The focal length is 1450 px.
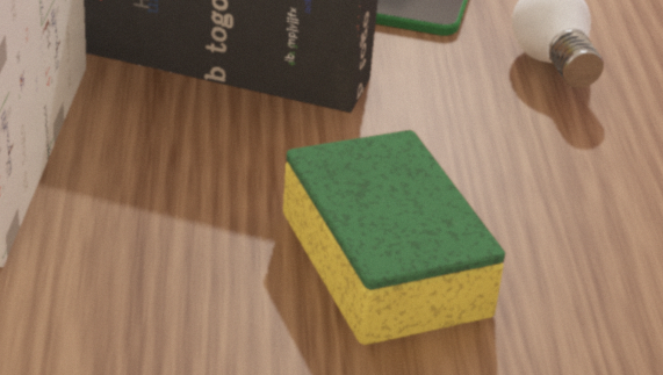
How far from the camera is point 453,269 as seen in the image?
65.7 centimetres

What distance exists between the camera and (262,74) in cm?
82.6

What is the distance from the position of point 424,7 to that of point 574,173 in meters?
0.18

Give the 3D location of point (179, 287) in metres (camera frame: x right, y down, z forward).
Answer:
(-0.072, 0.047, 0.691)

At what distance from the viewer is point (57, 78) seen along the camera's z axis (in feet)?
2.52

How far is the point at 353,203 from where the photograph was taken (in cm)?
68.8

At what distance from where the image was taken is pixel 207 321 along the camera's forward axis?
2.207 feet

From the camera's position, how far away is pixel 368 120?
0.82 m

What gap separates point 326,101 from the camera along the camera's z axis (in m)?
0.82

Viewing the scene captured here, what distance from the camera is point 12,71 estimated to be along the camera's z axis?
0.67 m

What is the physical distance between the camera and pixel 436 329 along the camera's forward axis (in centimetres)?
67.5

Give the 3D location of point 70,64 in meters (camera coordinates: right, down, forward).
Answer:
(-0.143, -0.068, 0.798)

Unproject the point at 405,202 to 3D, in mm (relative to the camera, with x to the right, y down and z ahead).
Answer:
(35, 7, 691)
